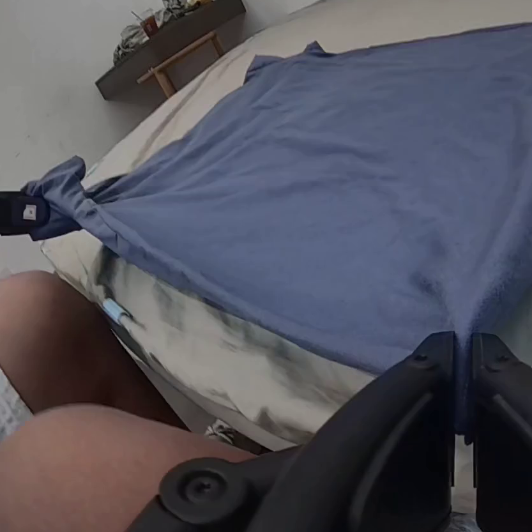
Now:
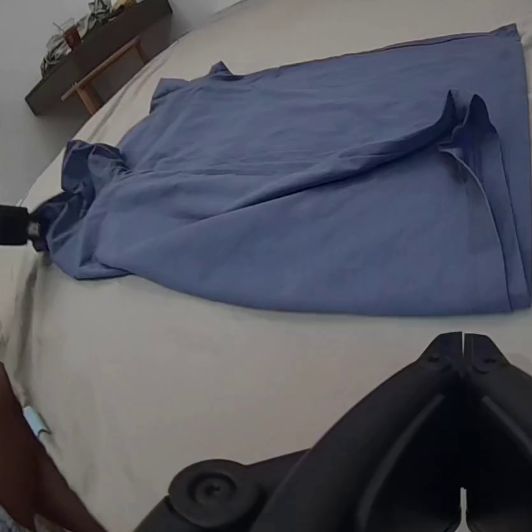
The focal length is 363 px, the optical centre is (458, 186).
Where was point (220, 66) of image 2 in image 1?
[315, 45]
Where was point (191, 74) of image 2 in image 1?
[285, 52]
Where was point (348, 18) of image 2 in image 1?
[424, 14]
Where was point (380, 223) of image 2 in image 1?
[469, 133]
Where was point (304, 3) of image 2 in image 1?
[379, 3]
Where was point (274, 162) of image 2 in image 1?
[377, 104]
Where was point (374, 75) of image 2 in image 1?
[455, 50]
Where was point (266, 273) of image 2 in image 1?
[377, 165]
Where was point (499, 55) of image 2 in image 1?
out of view
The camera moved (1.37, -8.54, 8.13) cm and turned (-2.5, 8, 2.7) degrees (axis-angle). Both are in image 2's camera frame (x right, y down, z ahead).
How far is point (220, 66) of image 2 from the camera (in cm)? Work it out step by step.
Same point in image 1: (315, 45)
Lens distortion: too large to triangulate
Estimated depth ≈ 48.7 cm
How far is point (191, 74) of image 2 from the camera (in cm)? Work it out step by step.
Same point in image 1: (285, 52)
Lens distortion: too large to triangulate
Estimated depth ≈ 64.0 cm
